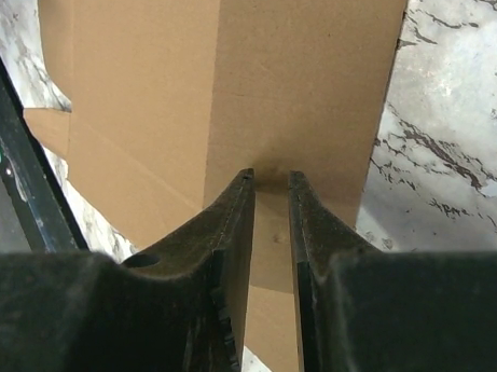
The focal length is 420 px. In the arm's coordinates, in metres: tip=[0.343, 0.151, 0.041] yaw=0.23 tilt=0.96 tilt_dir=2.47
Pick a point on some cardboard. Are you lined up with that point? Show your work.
Cardboard: at (223, 0)
Going straight down, the gripper lands at: (312, 167)
Error right in the picture ≈ -0.045 m
Error up in the picture ≈ 0.067 m
Picture right, in the arm's axes = (cos(yaw), sin(yaw)) = (cos(0.23), sin(0.23)) = (0.974, 0.228)
Picture up, in the arm's axes = (-sin(yaw), cos(yaw)) = (-0.228, 0.974)
Move = error right × picture right + error up × picture up = -0.045 × (0.974, 0.228) + 0.067 × (-0.228, 0.974) = (-0.059, 0.055) m
Target = tip + move = (0.343, 0.151) + (-0.059, 0.055) = (0.284, 0.206) m
Distance to move = √((-0.059)² + 0.055²) = 0.081 m
Lined up (within 0.02 m)? 0.081 ≥ 0.02, so no
